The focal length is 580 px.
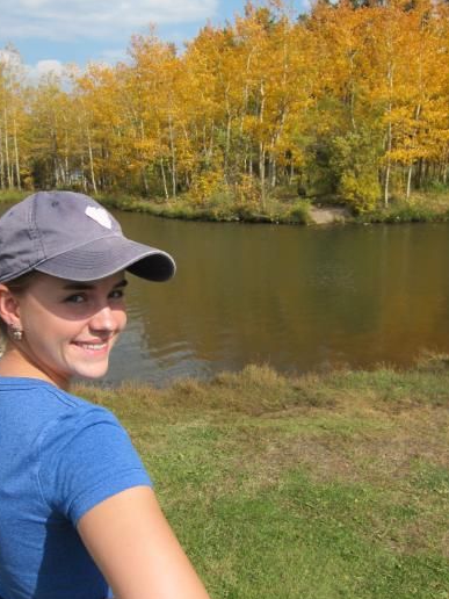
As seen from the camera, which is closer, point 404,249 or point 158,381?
point 158,381

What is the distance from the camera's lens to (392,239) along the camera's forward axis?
84.8 ft

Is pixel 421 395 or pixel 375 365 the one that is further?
pixel 375 365

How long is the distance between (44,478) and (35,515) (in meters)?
0.10

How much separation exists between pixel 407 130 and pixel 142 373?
2724 cm

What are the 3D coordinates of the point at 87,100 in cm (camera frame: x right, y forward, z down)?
(-1023, 4313, -1486)

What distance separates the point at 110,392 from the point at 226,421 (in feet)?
6.62

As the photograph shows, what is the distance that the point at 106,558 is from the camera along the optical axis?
1.01m

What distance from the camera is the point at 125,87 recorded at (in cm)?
3841

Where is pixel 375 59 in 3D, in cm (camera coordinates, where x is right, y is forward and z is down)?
(860, 3347, -1367)

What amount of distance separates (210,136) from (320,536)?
37.2m

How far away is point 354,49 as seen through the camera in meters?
33.1

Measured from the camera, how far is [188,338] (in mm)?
12713

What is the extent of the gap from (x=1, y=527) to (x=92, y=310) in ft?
1.64

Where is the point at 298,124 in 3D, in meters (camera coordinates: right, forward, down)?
(4.27, 33.66, -10.06)

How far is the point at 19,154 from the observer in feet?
168

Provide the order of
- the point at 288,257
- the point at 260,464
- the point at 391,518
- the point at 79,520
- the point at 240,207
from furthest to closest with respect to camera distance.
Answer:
1. the point at 240,207
2. the point at 288,257
3. the point at 260,464
4. the point at 391,518
5. the point at 79,520

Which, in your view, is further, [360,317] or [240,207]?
[240,207]

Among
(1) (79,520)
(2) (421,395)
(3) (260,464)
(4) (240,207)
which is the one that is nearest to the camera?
(1) (79,520)

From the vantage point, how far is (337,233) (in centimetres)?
2778

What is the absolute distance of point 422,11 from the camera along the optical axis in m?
35.2

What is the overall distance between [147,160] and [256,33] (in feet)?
37.3

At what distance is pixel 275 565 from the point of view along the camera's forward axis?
3.47 metres
